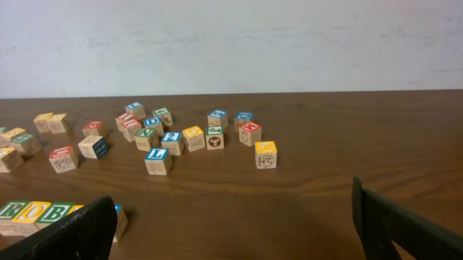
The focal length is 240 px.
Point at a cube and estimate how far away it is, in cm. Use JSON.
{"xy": [158, 161], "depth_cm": 34.6}
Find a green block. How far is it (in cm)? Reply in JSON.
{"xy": [13, 206], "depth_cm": 28.5}
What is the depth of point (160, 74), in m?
0.614
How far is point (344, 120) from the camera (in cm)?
47.0
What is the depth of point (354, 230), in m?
0.262
